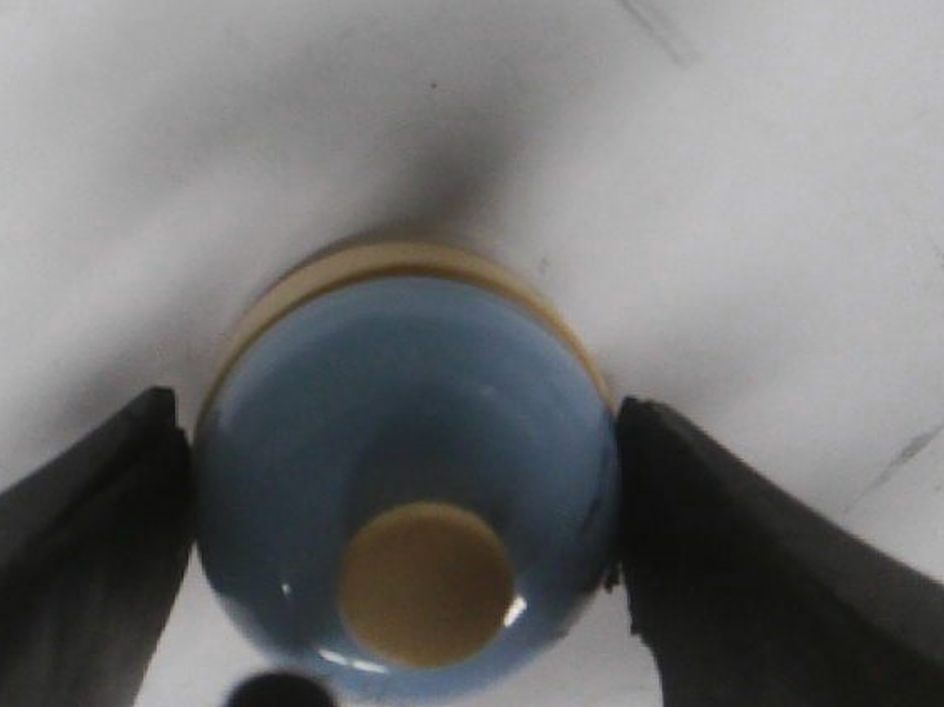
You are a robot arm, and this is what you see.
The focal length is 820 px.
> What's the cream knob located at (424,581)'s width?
2.0 cm
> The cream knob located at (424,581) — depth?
9.3 cm
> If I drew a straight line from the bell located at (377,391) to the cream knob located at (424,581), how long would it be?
2.2 cm
